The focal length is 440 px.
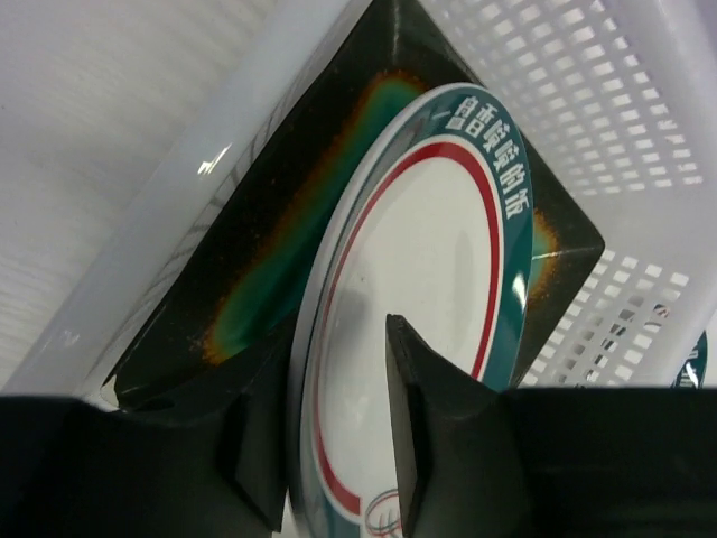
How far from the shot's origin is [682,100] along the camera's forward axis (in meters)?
0.19

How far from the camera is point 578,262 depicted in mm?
266

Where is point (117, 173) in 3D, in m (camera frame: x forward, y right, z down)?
(0.186, -0.105, -0.044)

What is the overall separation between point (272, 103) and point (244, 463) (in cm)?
8.2

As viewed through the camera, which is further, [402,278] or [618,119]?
[618,119]

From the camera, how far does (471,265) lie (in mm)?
207

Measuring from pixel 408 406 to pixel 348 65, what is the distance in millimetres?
139

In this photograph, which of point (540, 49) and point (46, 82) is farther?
point (540, 49)

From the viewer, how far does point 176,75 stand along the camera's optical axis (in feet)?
0.61

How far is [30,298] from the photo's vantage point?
0.18 meters

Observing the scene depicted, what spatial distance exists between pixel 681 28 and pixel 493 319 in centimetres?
14.4

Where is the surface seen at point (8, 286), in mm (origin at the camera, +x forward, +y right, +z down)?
(179, -146, 5)

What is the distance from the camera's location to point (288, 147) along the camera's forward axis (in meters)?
0.17

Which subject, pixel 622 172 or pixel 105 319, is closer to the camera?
pixel 105 319

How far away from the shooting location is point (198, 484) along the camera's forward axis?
61mm

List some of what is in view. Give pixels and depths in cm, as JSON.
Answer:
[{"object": "plastic bin", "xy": [627, 101], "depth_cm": 20.3}, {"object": "round plate", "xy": [437, 258], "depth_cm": 19.3}, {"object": "square dark plate", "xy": [281, 235], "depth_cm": 18.1}]

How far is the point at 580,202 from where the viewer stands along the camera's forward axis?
0.27m
